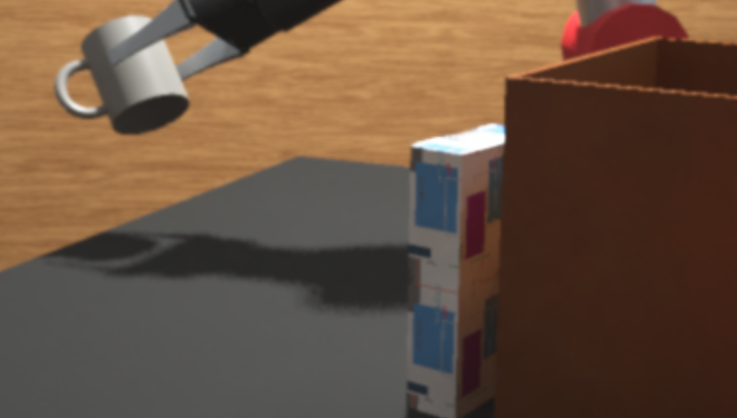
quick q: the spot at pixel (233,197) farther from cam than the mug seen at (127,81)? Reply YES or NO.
YES
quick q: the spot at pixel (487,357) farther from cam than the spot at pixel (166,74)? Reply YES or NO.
NO
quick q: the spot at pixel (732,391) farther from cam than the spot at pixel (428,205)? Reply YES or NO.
NO
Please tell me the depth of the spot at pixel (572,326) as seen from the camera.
It's roughly 60.1 cm from the lens.
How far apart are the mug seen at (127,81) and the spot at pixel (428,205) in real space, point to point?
It's about 44.7 cm.
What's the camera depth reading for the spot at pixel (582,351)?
The spot at pixel (582,351) sits about 60.1 cm away.
